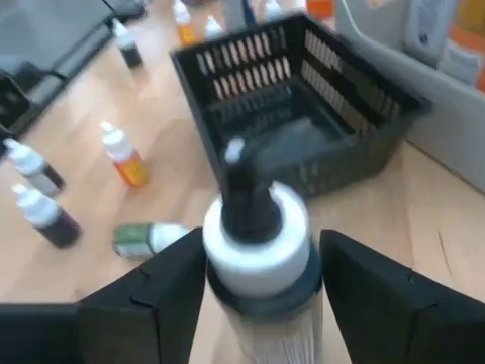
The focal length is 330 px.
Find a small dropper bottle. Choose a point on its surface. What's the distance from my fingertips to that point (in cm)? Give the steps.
Where the fingertips would meet: pixel (272, 240), depth ≈ 10.9 cm
Small dropper bottle: pixel (45, 215), depth ≈ 19.5 cm
Ahead = object depth − fingertip depth = 19.5 − 10.9 = 8.6 cm
Right of the fingertips ≈ -12.7 cm
Down from the fingertips ≈ 0.0 cm
Distance = √(ahead² + right² + down²) = √(8.6² + (-12.7)² + 0.0²) = 15.3 cm
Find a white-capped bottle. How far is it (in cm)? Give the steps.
Location: (34, 168)
Edge pixels: (22, 175), (42, 156)
Size in pixels = √((42 − 22)² + (175 − 156)²) = 28 px
Real size ≈ 1.8 cm
Depth = focal length × real size ÷ size in pixels = 330 × 1.8 ÷ 28 = 21.2 cm
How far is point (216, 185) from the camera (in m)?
0.225
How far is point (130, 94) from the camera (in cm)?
33.1
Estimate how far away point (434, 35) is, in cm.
24.3
